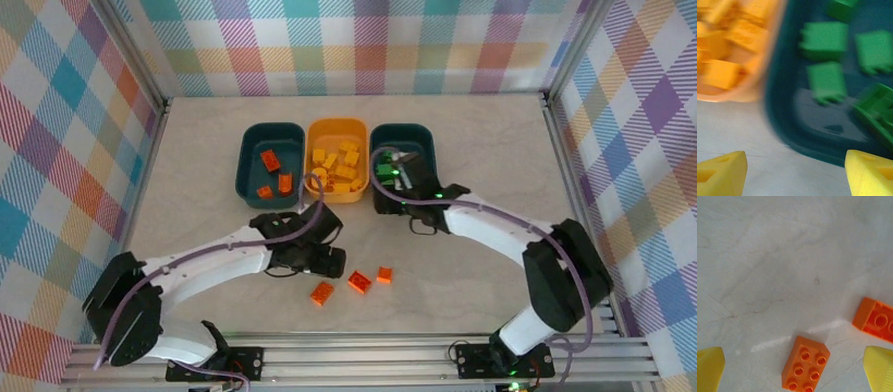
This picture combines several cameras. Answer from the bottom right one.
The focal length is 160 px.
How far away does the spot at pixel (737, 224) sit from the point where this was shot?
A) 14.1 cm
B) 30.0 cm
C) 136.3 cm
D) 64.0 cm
A

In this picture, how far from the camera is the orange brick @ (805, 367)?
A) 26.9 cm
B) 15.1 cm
B

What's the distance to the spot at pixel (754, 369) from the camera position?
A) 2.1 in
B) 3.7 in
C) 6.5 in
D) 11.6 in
C

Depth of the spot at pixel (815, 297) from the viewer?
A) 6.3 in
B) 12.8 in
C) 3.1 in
A

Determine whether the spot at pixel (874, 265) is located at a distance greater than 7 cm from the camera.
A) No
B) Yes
B

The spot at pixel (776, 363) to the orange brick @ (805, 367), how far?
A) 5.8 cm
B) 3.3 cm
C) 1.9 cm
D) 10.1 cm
B

